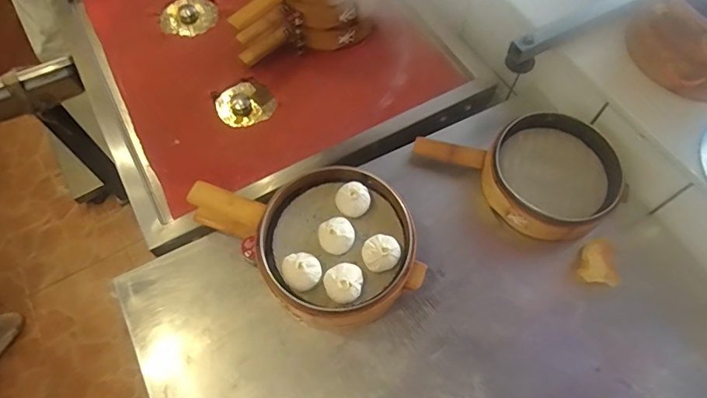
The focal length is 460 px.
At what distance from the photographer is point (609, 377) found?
1.813ft

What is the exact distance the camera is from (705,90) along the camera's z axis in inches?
23.23

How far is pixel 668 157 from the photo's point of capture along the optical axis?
1.980 feet

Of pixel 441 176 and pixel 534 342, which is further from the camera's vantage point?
pixel 441 176

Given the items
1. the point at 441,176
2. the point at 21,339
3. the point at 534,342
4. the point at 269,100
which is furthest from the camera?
the point at 21,339

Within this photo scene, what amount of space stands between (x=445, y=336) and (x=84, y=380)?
1187 mm

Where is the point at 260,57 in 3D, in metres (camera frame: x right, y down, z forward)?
(-0.164, -0.250, 0.805)

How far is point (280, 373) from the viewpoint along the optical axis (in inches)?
22.05

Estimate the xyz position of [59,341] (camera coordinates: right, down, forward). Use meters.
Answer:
(-0.861, 0.418, 1.338)

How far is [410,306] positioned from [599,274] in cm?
24.9

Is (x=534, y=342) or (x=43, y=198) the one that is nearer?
(x=534, y=342)

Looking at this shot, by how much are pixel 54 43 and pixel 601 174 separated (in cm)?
162.0

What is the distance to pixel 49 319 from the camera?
1363mm

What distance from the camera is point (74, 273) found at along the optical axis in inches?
55.98

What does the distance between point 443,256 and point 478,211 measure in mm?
98

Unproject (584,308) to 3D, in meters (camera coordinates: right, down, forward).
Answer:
(0.301, 0.143, 0.595)

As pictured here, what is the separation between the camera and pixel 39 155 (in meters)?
1.56

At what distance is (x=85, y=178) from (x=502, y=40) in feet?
4.61

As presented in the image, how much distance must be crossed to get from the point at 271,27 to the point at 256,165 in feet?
0.82

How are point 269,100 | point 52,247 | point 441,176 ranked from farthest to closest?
1. point 52,247
2. point 269,100
3. point 441,176

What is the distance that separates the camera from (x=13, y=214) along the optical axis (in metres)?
1.48

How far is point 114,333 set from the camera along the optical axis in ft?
4.49

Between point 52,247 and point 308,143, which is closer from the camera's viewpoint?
point 308,143
